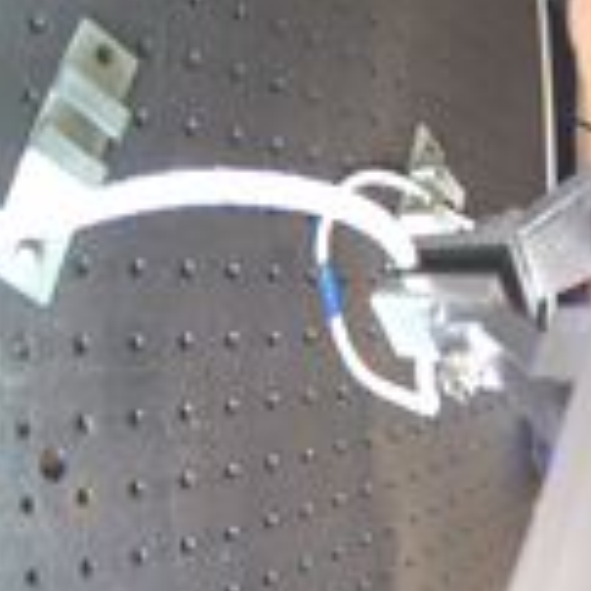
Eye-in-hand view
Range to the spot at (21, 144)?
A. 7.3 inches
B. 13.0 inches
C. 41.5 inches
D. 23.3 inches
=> A. 7.3 inches
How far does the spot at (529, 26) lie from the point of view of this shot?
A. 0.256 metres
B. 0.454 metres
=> B. 0.454 metres
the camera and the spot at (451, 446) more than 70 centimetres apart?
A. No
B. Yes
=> A. No
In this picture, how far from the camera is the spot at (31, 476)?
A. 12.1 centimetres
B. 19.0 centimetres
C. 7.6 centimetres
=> B. 19.0 centimetres
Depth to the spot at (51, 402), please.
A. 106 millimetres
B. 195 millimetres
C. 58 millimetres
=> B. 195 millimetres
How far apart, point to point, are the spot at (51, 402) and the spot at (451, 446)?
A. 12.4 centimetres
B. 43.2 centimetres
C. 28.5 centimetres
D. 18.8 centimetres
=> C. 28.5 centimetres
